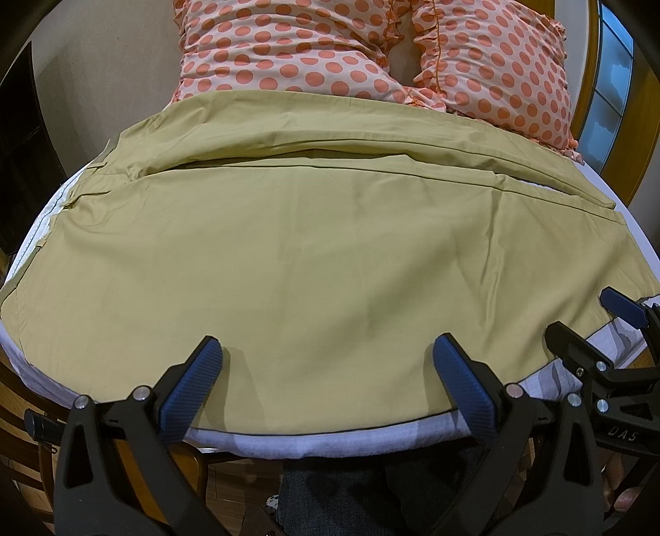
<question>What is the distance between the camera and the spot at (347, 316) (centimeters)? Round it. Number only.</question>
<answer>12</answer>
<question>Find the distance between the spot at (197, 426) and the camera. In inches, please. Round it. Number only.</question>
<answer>3</answer>
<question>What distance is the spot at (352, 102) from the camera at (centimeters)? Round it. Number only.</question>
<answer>32</answer>
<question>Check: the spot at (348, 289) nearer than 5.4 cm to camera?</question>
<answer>no</answer>
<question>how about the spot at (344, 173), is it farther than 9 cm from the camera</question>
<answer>yes</answer>
